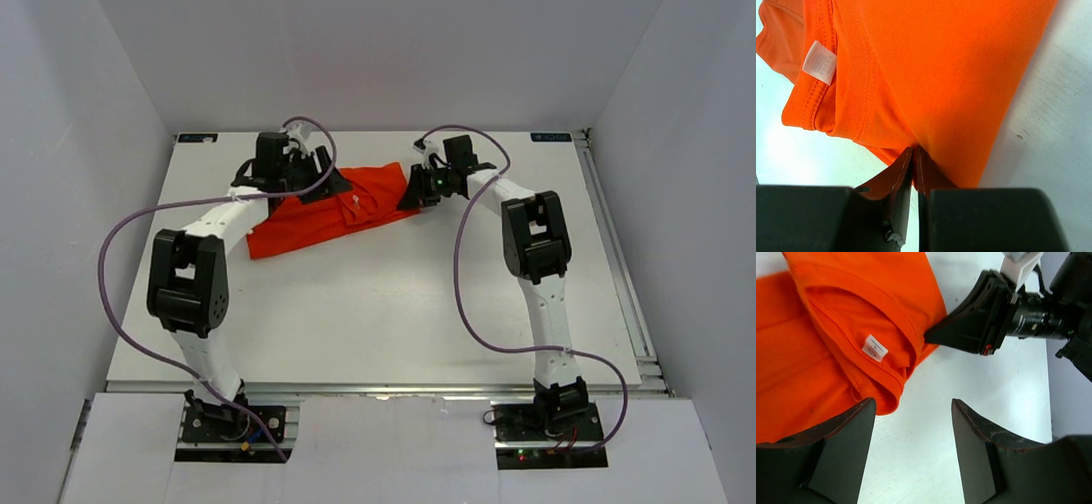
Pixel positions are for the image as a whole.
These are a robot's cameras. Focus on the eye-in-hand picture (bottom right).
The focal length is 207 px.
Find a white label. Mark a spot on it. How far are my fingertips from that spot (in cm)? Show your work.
Where the fingertips would meet: pixel (912, 403), depth: about 14.9 cm
White label: pixel (874, 347), depth: about 22.2 cm
Forward = object depth - fingertip depth = 22.2 - 14.9 = 7.3 cm
Right of the fingertips: about -4.4 cm
Down from the fingertips: about -5.1 cm
Distance = sqrt(forward^2 + right^2 + down^2) = sqrt(7.3^2 + (-4.4)^2 + (-5.1)^2) = 9.9 cm
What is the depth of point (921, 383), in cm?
32.2
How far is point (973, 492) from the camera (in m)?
0.084
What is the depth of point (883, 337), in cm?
23.8
